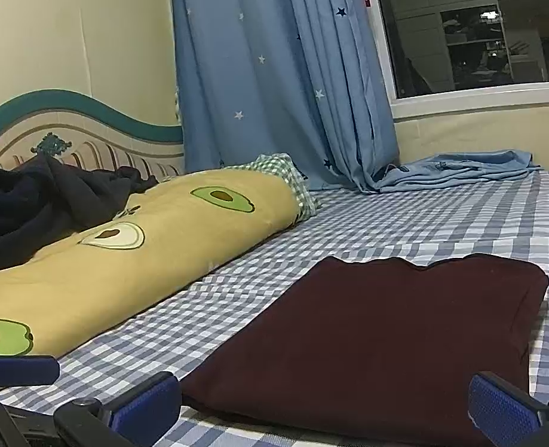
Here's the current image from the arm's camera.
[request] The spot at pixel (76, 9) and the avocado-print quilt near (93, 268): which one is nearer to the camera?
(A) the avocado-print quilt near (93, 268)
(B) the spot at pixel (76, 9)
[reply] (A) the avocado-print quilt near (93, 268)
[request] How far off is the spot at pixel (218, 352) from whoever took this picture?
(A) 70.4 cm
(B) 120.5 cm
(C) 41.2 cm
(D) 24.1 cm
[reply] (C) 41.2 cm
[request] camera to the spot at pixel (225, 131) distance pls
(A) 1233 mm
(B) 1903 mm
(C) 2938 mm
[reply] (B) 1903 mm
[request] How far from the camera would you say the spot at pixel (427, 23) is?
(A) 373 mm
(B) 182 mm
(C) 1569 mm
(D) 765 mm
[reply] (C) 1569 mm
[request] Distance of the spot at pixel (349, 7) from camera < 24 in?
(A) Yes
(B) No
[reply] (B) No
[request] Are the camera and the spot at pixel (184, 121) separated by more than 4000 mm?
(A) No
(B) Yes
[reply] (A) No
